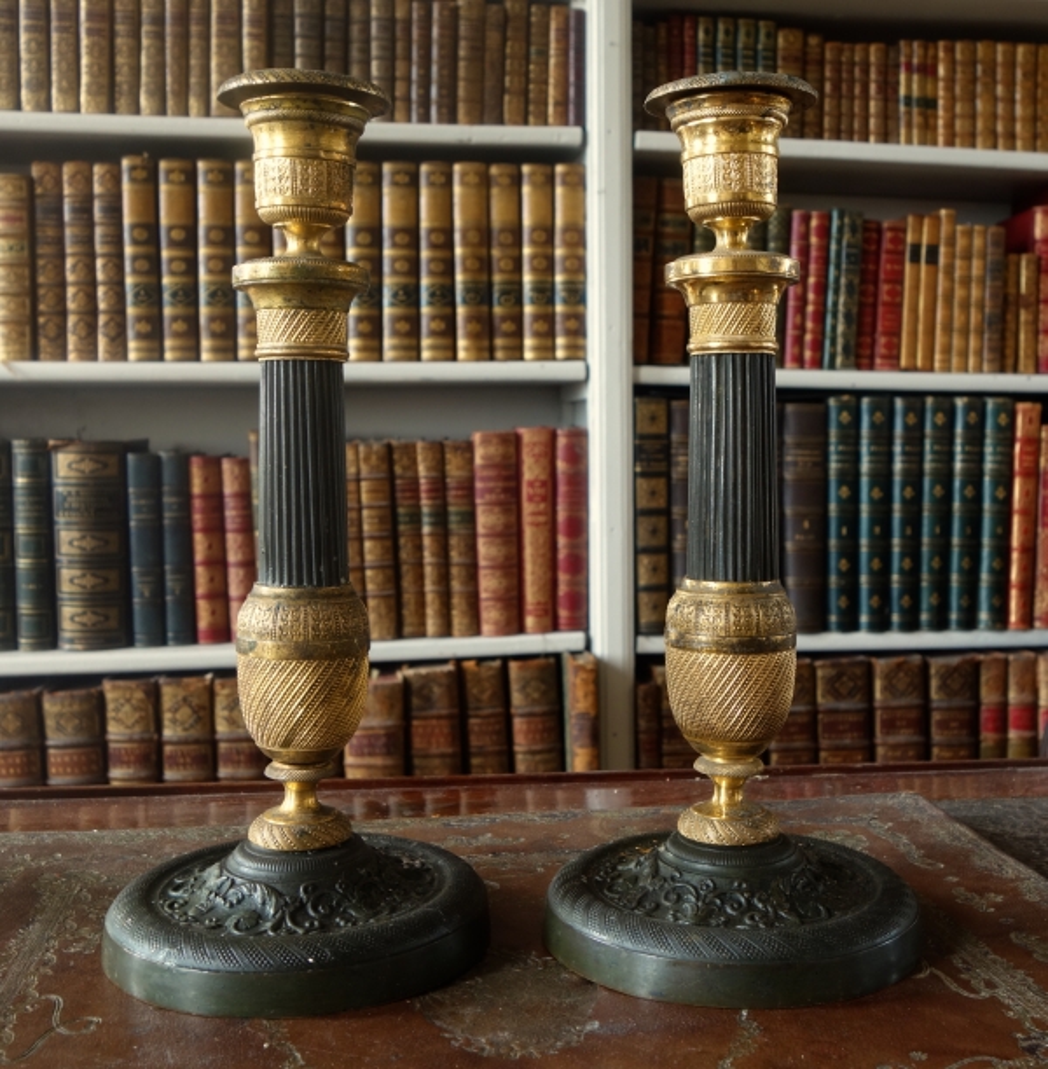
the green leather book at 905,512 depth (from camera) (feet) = 6
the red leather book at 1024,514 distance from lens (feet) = 6
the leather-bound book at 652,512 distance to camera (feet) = 6
